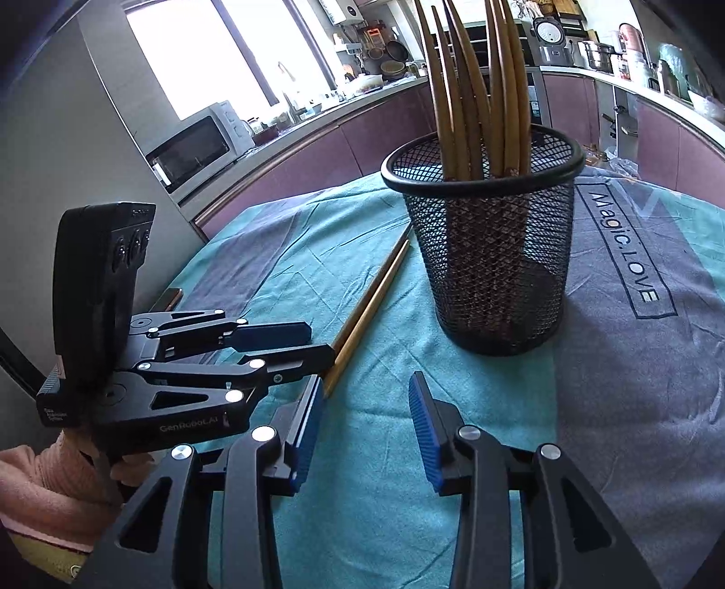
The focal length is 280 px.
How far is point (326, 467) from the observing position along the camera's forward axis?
12.6 cm

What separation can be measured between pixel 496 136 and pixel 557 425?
137 millimetres

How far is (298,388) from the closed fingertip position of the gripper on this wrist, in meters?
0.058

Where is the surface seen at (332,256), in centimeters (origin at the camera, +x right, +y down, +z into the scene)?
(-2.9, -5.4, 25.4)

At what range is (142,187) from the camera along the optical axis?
1.230 ft

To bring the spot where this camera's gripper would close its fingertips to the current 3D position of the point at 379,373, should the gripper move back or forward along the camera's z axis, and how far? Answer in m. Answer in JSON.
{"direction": "forward", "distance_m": 0.025}

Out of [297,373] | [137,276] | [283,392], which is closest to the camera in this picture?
[297,373]

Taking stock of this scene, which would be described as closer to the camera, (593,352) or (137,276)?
(593,352)

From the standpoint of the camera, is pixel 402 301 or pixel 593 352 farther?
pixel 402 301

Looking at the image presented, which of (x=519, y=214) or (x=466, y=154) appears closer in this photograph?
(x=519, y=214)

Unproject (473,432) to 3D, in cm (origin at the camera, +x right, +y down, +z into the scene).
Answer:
(3.4, 3.7, 7.7)

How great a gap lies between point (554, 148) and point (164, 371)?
0.207 metres

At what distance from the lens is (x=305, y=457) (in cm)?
7.6

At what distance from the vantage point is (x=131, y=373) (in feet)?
0.324

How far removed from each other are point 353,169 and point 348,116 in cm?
24.4

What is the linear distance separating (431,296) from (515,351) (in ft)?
0.221

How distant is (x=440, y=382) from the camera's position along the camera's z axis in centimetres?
13.6

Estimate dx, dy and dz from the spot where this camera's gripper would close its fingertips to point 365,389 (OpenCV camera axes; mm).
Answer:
(0, 5, 21)

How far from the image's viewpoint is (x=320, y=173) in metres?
0.882

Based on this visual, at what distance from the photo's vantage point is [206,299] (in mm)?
310

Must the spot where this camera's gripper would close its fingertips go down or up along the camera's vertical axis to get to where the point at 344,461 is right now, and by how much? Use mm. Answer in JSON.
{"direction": "down", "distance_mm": 37}

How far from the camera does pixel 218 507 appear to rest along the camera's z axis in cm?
12.1

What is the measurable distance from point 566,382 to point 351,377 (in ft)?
0.386

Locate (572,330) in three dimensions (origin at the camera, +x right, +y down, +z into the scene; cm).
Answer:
(11.3, 0.9, 12.0)

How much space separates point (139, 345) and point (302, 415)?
0.370ft

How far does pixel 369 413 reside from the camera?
0.458ft

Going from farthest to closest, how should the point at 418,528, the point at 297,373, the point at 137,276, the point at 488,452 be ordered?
1. the point at 137,276
2. the point at 297,373
3. the point at 418,528
4. the point at 488,452
